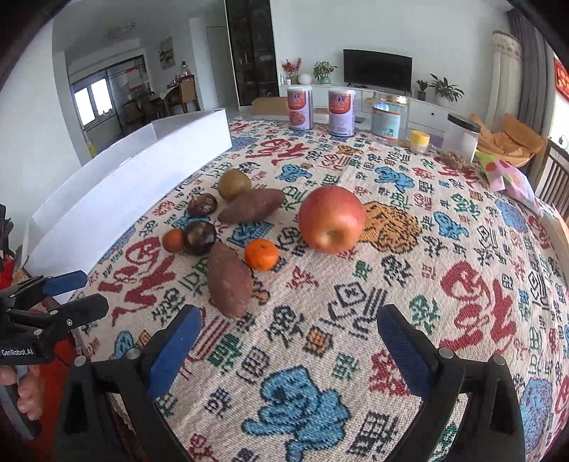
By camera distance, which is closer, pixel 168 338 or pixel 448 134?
pixel 168 338

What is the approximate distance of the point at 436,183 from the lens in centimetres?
31.9

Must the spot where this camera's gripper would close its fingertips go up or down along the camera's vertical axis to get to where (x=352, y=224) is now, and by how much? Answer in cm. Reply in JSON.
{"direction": "up", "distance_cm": 5.5}

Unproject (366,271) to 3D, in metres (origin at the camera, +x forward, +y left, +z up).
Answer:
(0.210, -0.079, -0.027)

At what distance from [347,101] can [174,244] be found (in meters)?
0.452

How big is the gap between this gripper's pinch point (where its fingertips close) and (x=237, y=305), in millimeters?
56

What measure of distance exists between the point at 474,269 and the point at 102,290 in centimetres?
47.2

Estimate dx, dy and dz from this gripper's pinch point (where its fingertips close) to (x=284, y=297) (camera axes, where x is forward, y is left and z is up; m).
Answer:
(0.068, 0.004, -0.013)

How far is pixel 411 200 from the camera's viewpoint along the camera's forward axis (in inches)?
11.23

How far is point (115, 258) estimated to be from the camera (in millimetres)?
252

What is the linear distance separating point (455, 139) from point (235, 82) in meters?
3.640

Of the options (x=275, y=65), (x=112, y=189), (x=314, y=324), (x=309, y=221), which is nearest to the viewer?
(x=314, y=324)

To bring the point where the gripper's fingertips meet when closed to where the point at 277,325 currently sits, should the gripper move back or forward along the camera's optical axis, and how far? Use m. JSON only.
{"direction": "forward", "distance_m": 0.050}

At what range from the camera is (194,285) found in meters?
0.214

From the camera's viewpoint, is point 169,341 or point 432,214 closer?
point 169,341

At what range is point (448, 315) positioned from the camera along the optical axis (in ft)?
0.531

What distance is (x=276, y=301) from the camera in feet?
0.641

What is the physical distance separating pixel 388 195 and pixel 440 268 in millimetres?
139

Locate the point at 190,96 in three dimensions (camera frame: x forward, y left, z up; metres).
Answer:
(3.249, 1.902, 2.888)

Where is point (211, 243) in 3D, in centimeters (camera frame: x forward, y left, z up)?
(23.5, 8.5, 0.1)

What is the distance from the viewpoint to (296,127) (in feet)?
1.686

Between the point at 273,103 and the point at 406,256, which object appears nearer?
the point at 406,256

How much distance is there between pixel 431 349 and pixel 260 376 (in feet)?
0.428

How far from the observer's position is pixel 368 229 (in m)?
0.246

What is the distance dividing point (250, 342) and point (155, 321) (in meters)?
0.105

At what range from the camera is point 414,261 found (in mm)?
211

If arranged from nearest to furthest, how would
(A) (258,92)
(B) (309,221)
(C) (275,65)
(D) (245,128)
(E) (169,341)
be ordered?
(E) (169,341)
(B) (309,221)
(D) (245,128)
(C) (275,65)
(A) (258,92)
